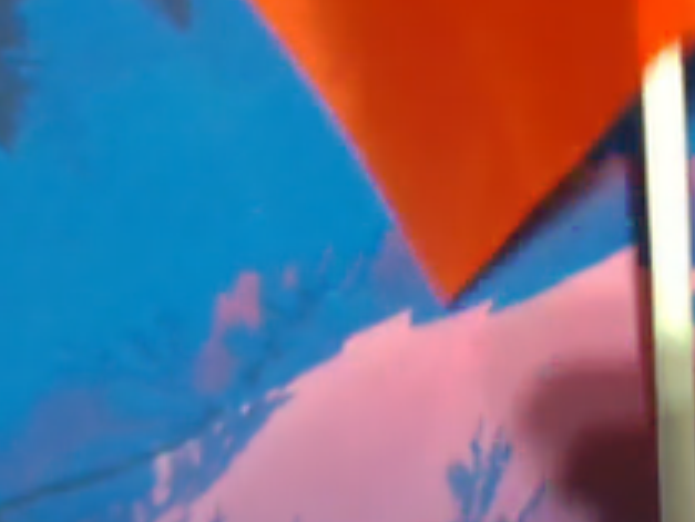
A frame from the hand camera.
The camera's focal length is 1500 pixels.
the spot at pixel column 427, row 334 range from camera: 11.1 inches
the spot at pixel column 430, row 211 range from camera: 10.9 inches
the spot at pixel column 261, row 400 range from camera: 11.2 inches
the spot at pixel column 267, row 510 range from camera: 11.3 inches
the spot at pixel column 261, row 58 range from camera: 11.0 inches
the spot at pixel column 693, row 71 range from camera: 10.8 inches
